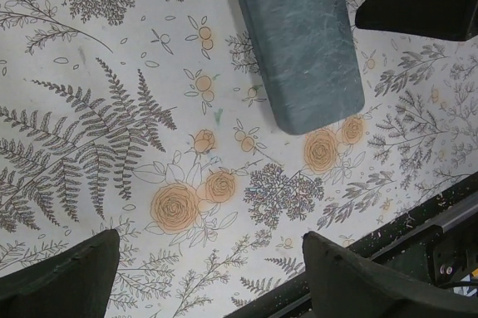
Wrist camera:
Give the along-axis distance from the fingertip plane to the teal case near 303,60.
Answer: 14.8 cm
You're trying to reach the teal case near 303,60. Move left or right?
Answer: right
